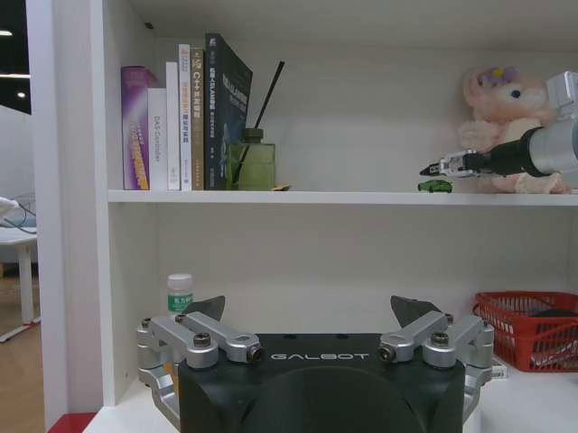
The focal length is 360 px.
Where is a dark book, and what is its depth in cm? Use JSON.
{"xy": [228, 76], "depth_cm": 63.2}
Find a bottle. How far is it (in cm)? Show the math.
Location: (179, 283)
Edge pixels: (168, 295), (193, 294)
Apparent size = √((193 − 168)² + (295 − 294)²) = 25 px
Physical size ≈ 3.9 cm
Distance = focal length × physical size / apparent size = 360 × 3.9 / 25 = 56.2 cm
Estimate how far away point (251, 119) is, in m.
0.773
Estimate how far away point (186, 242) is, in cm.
78.7
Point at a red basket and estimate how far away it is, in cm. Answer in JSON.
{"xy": [538, 345], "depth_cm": 66.8}
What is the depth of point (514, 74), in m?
0.720
